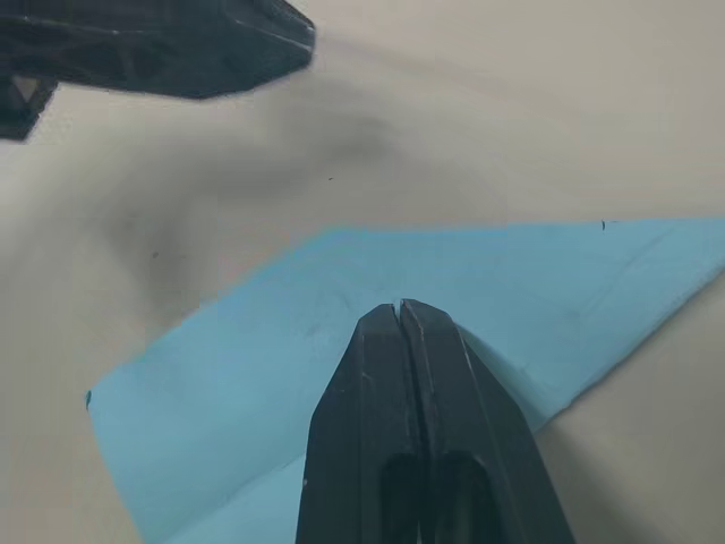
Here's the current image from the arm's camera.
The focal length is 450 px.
Q1. Find the real distance, not the image one, between point (x=406, y=470) and point (x=470, y=368).
A1. 0.7 inches

Q2. the depth at point (x=329, y=439)?
A2. 2.4 inches

Q3. Find the distance between point (x=330, y=286) and point (x=88, y=41).
A3. 2.8 inches

Q4. Which is closest to the camera between point (x=482, y=177) and point (x=406, y=470)?
A4. Point (x=406, y=470)

Q5. Camera-wise, point (x=330, y=286) or point (x=470, y=368), which is closer?
A5. Point (x=470, y=368)

